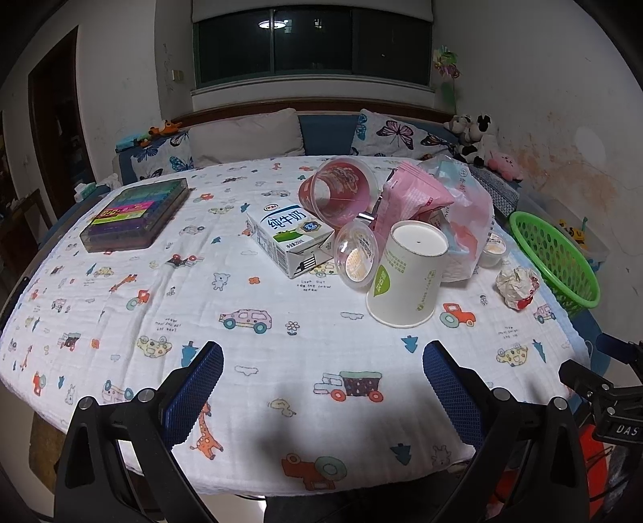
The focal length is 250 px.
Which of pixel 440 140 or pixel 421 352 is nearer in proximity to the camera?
pixel 421 352

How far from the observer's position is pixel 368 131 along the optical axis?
1.13m

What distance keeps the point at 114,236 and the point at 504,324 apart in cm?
59.3

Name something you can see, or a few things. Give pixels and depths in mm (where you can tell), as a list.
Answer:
- clear lidded cup (356, 256)
- green mesh basket (555, 258)
- upturned white paper cup (406, 278): 195 mm
- milk carton (287, 237): 267 mm
- cartoon-print cloth (241, 322): 234 mm
- crumpled paper ball (519, 288): 211 mm

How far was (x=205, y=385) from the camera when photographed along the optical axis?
0.08 metres

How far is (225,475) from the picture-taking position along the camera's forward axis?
0.13 m

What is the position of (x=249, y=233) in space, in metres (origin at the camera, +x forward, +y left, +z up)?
(0.347, 0.103, 0.058)

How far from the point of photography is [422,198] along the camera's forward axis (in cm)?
19.6

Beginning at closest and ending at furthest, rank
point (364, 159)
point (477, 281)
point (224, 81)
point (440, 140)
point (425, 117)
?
1. point (477, 281)
2. point (364, 159)
3. point (440, 140)
4. point (425, 117)
5. point (224, 81)

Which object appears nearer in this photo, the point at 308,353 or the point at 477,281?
the point at 308,353

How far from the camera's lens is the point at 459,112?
4.369 feet

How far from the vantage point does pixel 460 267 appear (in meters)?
0.23

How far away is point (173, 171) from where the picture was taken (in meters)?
1.11

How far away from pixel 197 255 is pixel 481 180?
4.455 ft

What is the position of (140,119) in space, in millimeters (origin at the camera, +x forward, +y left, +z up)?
(1071, 1195, 1025)

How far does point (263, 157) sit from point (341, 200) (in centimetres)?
94.0

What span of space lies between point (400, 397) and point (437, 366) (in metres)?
0.11

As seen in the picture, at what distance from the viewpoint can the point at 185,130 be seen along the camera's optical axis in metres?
1.11
